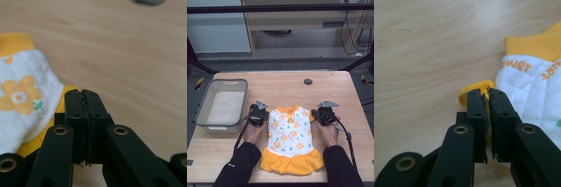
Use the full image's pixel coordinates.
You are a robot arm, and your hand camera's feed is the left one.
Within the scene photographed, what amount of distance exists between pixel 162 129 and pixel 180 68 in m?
0.069

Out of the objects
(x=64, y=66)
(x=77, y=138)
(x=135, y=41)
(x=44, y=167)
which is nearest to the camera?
(x=44, y=167)

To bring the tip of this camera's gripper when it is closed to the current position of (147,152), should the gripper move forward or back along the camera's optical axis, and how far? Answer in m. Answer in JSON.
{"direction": "back", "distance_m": 0.051}

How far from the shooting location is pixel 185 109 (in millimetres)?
142

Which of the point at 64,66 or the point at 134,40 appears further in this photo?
the point at 134,40

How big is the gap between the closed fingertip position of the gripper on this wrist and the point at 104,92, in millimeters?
37

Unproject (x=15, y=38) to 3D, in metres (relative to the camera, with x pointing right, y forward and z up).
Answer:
(-0.065, 0.133, 0.046)

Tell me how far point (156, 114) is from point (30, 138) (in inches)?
3.69

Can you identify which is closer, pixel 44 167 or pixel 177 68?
pixel 44 167

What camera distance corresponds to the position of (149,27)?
0.203 metres

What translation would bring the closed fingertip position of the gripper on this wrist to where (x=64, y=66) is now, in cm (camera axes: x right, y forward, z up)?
(-1.7, 4.3, 3.1)

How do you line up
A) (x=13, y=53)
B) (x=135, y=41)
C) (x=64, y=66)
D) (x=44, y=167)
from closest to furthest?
1. (x=44, y=167)
2. (x=13, y=53)
3. (x=64, y=66)
4. (x=135, y=41)

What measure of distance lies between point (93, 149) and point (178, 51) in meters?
0.150

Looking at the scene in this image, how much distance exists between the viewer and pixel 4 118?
0.277ft

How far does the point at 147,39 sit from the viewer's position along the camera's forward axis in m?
0.190

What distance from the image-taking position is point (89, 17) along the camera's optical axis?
0.207 m

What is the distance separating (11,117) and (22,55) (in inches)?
2.32

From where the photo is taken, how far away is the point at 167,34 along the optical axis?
0.648 feet

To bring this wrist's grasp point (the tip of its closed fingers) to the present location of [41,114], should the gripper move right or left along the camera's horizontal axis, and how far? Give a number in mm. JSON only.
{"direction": "left", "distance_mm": 20}

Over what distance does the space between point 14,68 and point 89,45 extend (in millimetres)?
87

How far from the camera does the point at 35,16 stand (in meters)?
0.200

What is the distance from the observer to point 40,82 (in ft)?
0.368

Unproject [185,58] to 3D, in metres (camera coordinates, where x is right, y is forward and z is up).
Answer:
(0.085, 0.177, 0.033)

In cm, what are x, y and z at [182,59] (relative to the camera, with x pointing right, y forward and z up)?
(8.3, 17.6, 3.2)

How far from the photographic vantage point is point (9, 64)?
0.117m

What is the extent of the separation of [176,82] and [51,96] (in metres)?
0.110

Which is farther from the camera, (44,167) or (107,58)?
(107,58)
